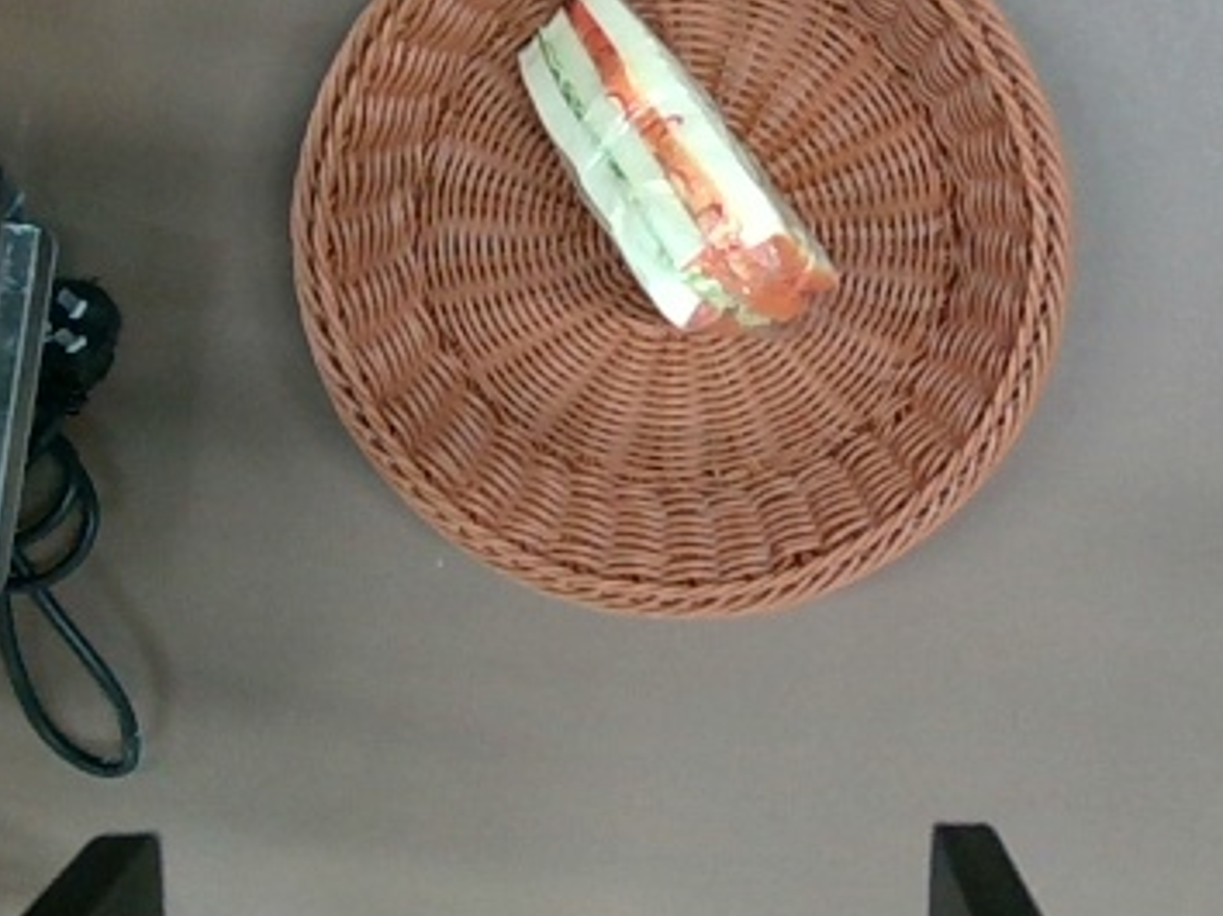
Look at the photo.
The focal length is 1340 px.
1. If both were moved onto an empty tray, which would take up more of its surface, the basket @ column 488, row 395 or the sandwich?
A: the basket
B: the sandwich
A: the basket
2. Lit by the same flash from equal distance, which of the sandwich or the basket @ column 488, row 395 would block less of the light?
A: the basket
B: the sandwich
B: the sandwich
